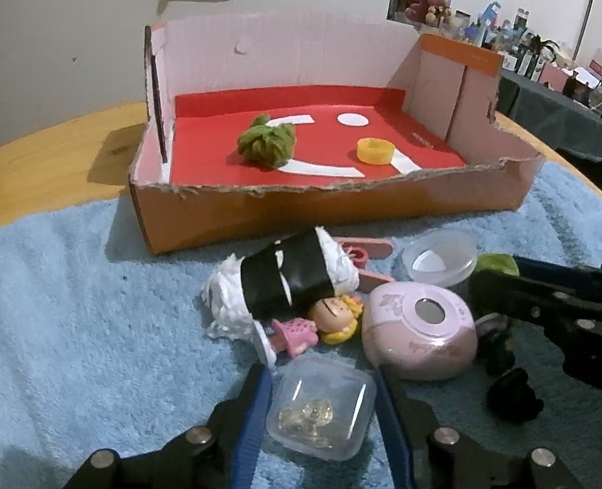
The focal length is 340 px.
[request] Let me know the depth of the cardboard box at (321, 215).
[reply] approximately 17.8 centimetres
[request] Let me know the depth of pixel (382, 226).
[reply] approximately 20.1 centimetres
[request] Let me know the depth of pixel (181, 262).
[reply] approximately 17.1 centimetres
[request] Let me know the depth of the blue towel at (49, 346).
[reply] approximately 12.4 centimetres
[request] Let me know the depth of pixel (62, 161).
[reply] approximately 27.7 centimetres
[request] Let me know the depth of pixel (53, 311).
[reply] approximately 13.9 centimetres
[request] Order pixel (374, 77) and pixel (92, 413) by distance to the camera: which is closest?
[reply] pixel (92, 413)
